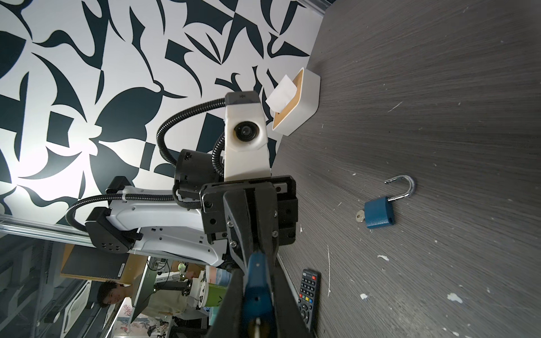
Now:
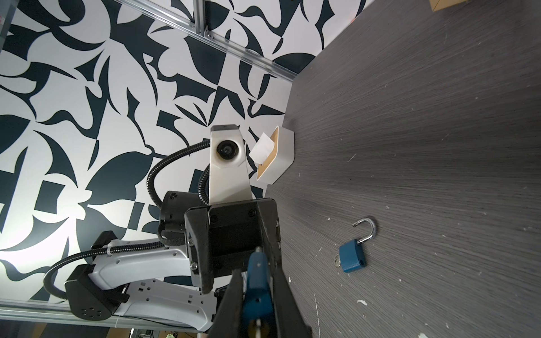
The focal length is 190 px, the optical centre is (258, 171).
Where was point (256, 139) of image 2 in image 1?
[274, 85]
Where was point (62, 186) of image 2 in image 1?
[71, 119]
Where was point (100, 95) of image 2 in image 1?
[99, 15]
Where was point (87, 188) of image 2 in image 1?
[96, 123]
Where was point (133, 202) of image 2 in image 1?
[144, 142]
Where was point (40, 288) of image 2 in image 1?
[63, 216]
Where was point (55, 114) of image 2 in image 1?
[52, 34]
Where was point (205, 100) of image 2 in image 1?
[220, 31]
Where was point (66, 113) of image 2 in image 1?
[64, 34]
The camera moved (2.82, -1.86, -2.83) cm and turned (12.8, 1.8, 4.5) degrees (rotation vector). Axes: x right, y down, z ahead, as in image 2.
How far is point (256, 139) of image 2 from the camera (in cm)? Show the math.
In image 1: (274, 85)
Lens distortion: small
With the camera's turn undone = (274, 85) rotated by (-12.8, -1.8, -4.5) degrees = (262, 132)
Disparity in y = 132 - 139 = -7 px, too small to triangulate
Depth by eye ≈ 81.7 cm
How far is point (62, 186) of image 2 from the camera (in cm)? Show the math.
In image 1: (71, 119)
Lens distortion: small
With the camera's turn undone = (71, 119) rotated by (-12.8, -1.8, -4.5) degrees = (62, 177)
Disparity in y = 177 - 186 = -9 px, too small to triangulate
Depth by eye ≈ 63.4 cm
